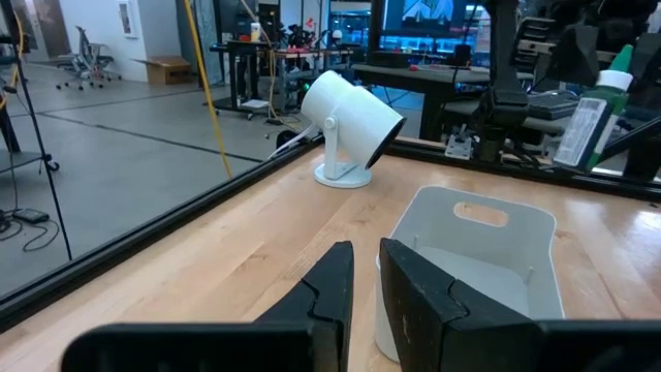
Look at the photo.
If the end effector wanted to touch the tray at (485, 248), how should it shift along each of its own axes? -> right: 167 mm; down: 142 mm; forward: 245 mm
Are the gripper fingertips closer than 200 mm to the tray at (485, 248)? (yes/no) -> no
